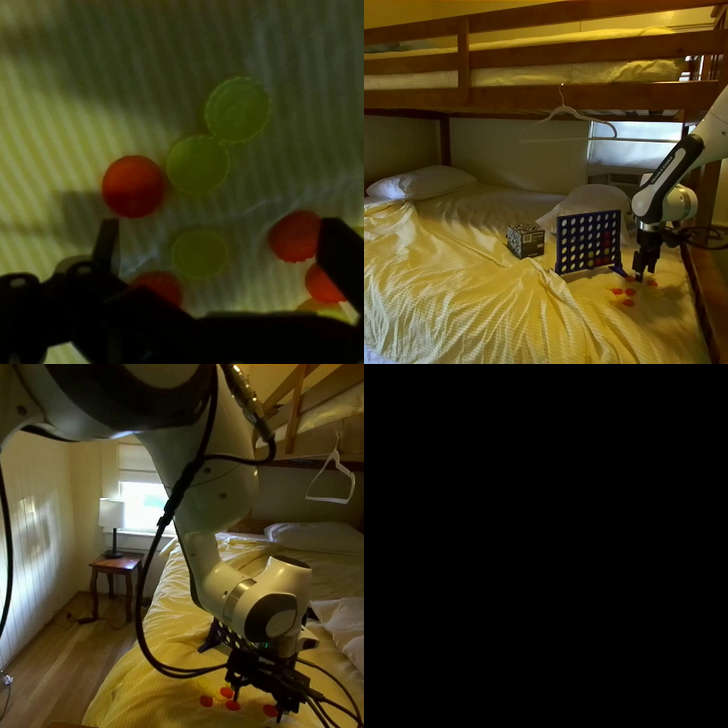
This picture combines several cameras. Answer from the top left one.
Question: Confirm or deny: the yellow chip at x=201, y=252 is wider than 1.3 centimeters.
Answer: Yes.

Question: what is distance of the red chip at x=296, y=236 to the camera
I need it in centimeters. Reply in plain English.
Answer: From the lens, the red chip at x=296, y=236 is about 20.1 centimeters away.

